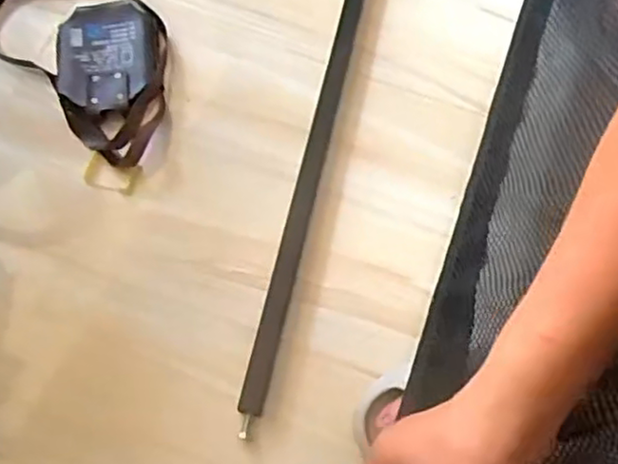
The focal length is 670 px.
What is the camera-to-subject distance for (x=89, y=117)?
676 mm

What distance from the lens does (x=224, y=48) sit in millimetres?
717

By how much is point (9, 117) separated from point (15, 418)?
12.27 inches

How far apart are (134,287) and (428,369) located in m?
0.281

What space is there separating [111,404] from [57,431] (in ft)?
0.152

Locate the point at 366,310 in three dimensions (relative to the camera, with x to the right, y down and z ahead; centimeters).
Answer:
(5.3, 7.1, 60.9)

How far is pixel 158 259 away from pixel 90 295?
0.068 meters

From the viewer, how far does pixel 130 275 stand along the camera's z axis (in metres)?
0.625

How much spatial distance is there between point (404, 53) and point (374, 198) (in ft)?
0.567

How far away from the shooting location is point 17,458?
1.814 ft

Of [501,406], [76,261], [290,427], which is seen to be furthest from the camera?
[76,261]

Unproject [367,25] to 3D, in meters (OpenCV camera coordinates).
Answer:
(0.064, -0.226, 0.724)

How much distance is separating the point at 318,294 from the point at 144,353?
0.164 metres

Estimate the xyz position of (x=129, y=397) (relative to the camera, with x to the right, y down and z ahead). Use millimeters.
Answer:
(-153, 142, 579)

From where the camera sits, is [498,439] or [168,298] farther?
[168,298]

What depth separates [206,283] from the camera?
2.044ft

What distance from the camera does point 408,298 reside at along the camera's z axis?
61.0cm

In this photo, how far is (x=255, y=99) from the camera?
0.697 m

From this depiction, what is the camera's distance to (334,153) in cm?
66.8

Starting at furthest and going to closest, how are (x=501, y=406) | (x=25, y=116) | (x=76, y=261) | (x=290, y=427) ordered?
(x=25, y=116) → (x=76, y=261) → (x=290, y=427) → (x=501, y=406)

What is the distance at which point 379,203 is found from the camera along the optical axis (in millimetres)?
650

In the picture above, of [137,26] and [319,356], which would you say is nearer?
[319,356]

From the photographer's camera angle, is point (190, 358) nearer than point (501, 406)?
No
